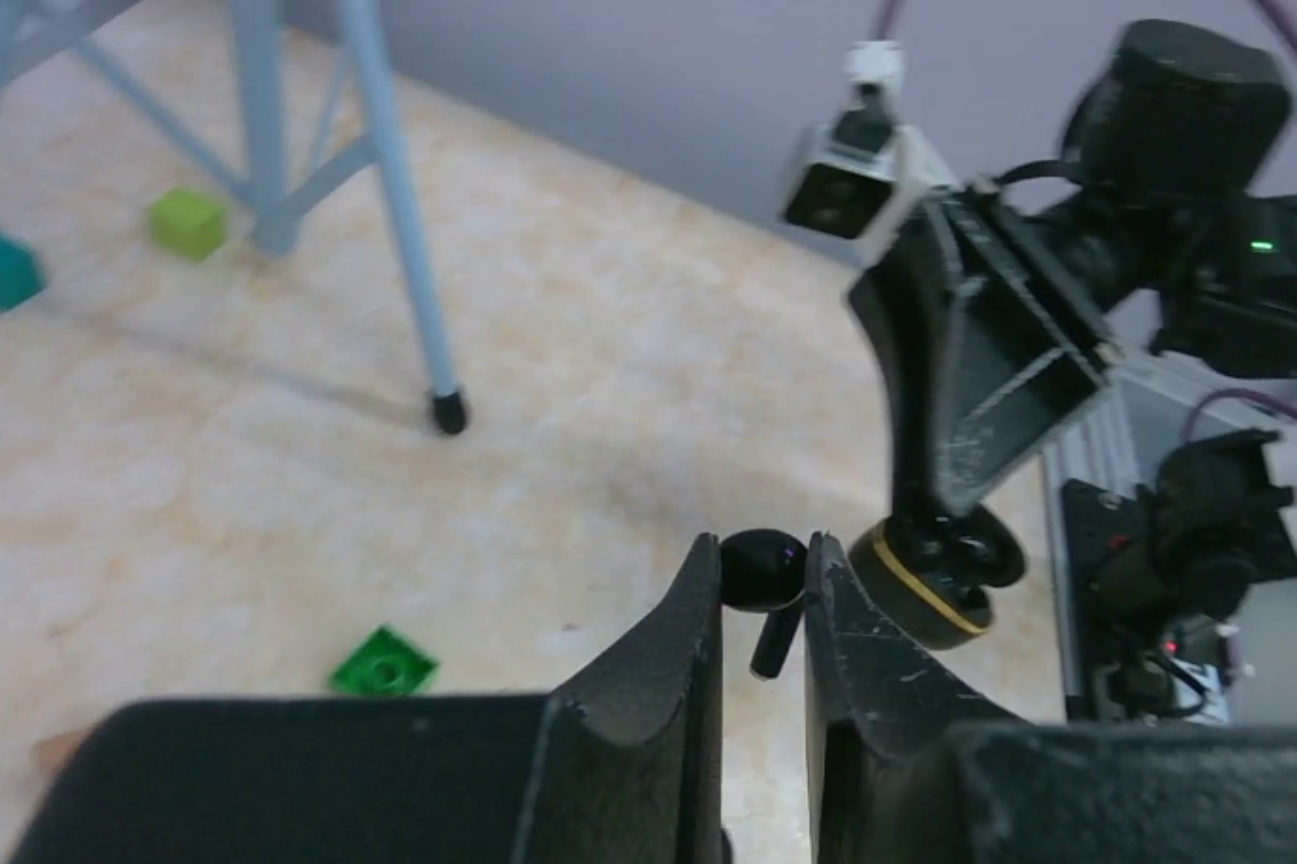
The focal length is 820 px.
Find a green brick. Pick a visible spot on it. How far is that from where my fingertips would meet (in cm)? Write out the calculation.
Where the fingertips would meet: pixel (770, 557), depth: about 14.9 cm
Green brick: pixel (189, 217), depth: about 43.7 cm
Forward = object depth - fingertip depth = 43.7 - 14.9 = 28.8 cm
Right of the fingertips: about -31.5 cm
Down from the fingertips: about -14.7 cm
Distance = sqrt(forward^2 + right^2 + down^2) = sqrt(28.8^2 + (-31.5)^2 + (-14.7)^2) = 45.1 cm
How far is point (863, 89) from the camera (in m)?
0.33
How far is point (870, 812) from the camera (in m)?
0.05
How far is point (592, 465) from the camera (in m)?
0.47
